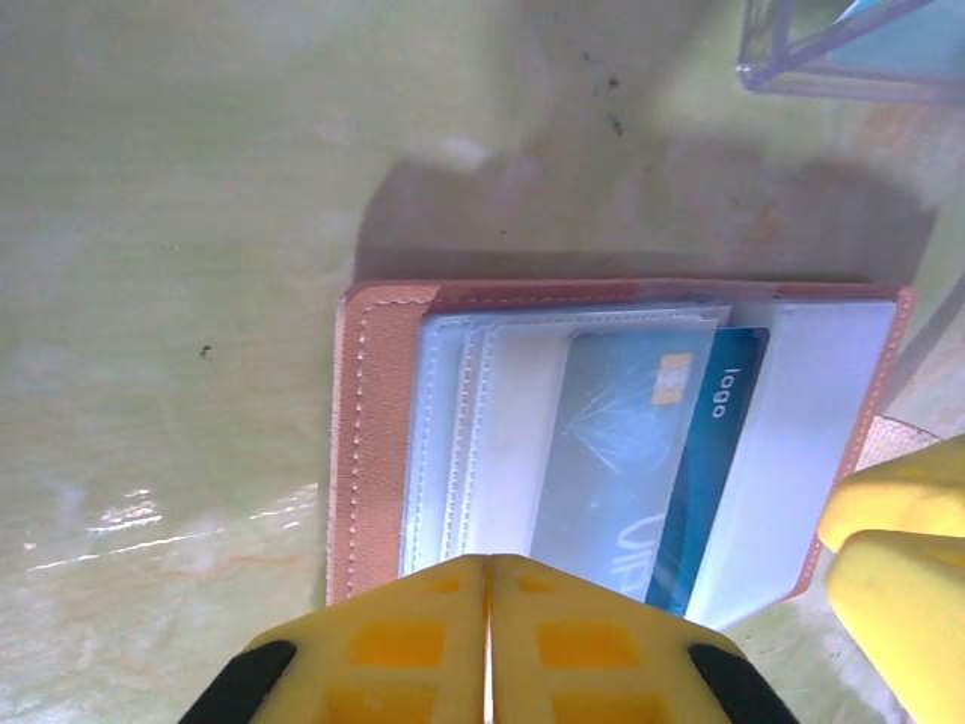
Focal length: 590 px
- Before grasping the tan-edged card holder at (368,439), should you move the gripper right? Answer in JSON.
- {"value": false}
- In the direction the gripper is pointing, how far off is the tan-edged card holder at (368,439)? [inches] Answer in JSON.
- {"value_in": 0.4}
